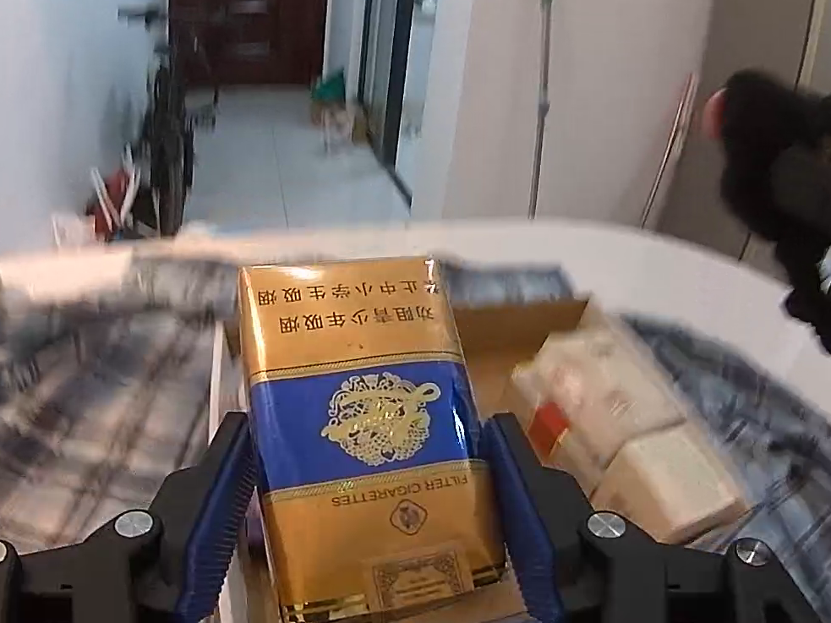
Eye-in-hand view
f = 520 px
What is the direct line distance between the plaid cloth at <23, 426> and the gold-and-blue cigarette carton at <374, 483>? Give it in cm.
23.7 centimetres

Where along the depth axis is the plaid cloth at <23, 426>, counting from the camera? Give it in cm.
23.1 centimetres

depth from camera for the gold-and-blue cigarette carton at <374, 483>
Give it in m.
0.097 metres

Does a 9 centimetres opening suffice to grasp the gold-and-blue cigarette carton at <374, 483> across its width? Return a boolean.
true

